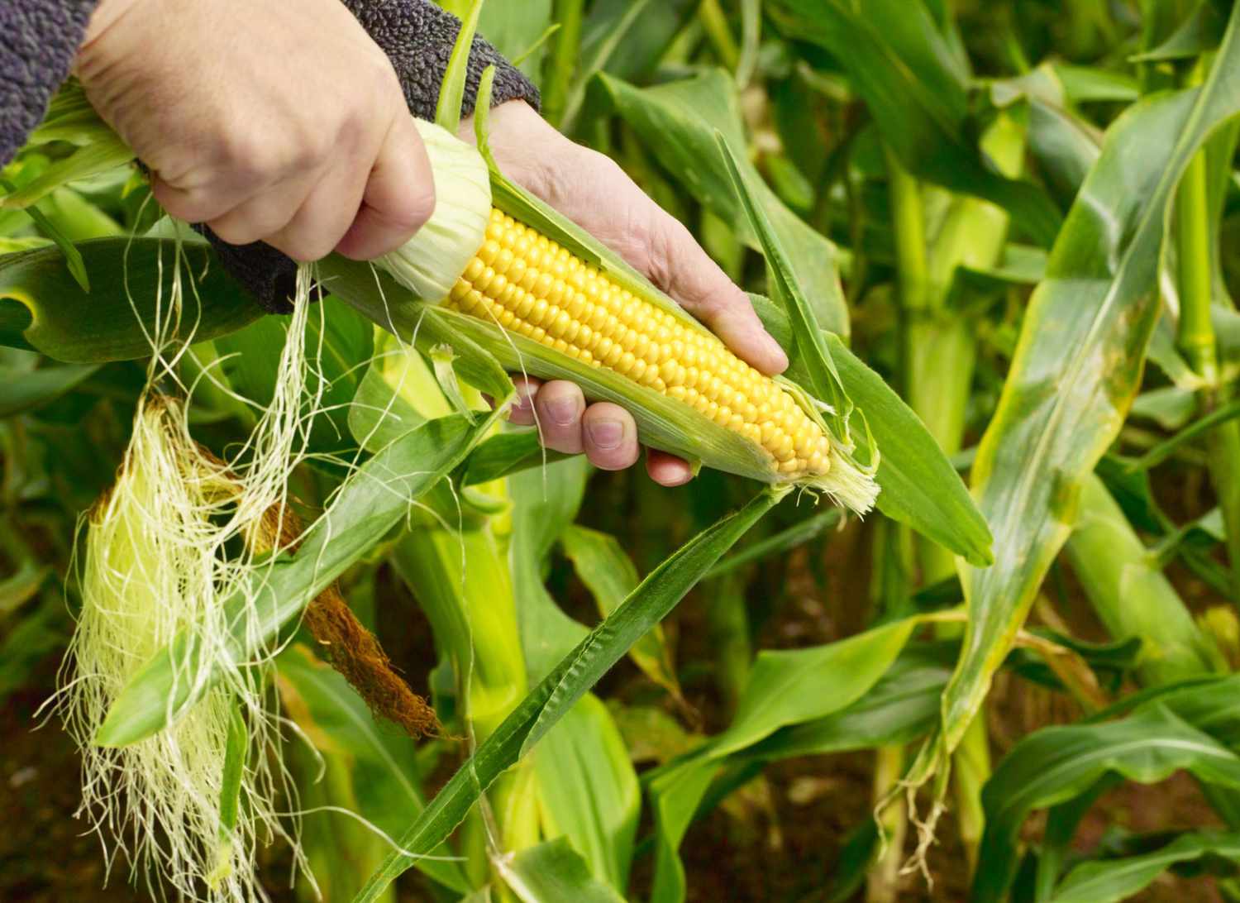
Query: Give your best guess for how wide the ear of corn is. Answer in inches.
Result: Around 1.7 inches.
